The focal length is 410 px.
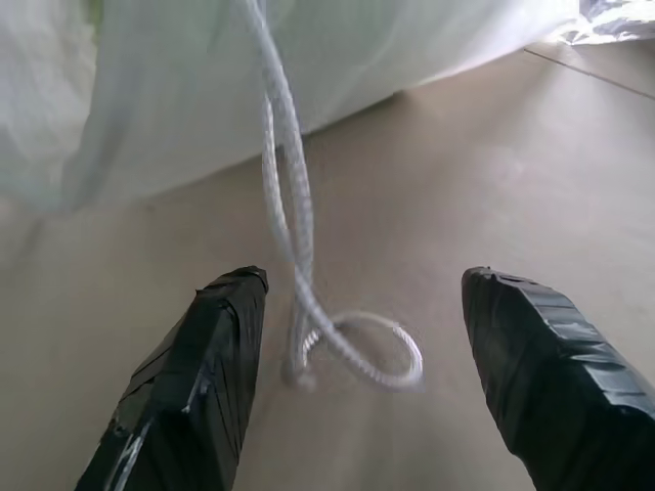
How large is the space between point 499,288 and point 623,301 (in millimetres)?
75

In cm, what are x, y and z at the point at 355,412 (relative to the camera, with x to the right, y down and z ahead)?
(0.8, 4.1, 9.8)

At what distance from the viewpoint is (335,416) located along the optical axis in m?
0.098

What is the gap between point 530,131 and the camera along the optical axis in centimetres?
18.0

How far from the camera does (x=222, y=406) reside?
0.066m

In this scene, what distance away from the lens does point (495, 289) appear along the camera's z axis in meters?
0.083

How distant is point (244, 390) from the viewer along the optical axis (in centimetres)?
8.0

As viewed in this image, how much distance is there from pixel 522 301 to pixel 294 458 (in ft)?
0.199

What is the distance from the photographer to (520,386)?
2.75 inches

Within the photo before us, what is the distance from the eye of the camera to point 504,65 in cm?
21.2

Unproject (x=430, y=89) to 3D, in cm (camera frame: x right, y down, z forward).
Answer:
(5.2, -7.5, 19.4)

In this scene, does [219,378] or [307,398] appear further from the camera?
[307,398]

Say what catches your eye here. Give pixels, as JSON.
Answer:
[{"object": "white cord", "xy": [293, 195]}]

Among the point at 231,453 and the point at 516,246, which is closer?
the point at 231,453

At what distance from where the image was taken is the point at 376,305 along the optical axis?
118mm

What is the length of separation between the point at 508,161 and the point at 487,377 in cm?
11.3

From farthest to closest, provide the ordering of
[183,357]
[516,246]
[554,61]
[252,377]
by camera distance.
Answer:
[554,61]
[516,246]
[252,377]
[183,357]

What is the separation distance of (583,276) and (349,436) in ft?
0.312
